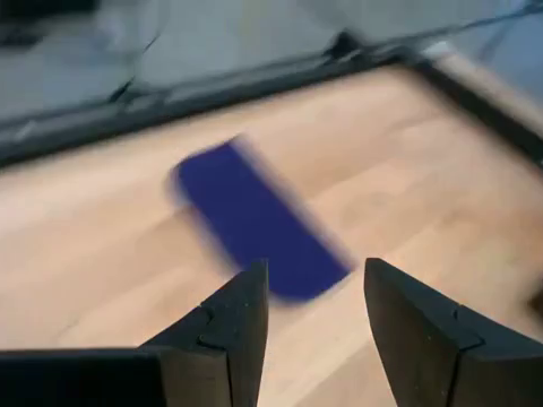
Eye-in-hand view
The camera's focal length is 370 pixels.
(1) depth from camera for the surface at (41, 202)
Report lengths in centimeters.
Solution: 31.6 centimeters
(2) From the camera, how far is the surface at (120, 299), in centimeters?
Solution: 27.7 centimeters
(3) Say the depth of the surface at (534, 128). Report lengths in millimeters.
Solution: 552 millimeters
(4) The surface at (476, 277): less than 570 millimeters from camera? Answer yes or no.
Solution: Yes
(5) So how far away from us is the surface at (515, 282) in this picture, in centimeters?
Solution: 36.5 centimeters
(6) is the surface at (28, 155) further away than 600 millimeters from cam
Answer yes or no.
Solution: No
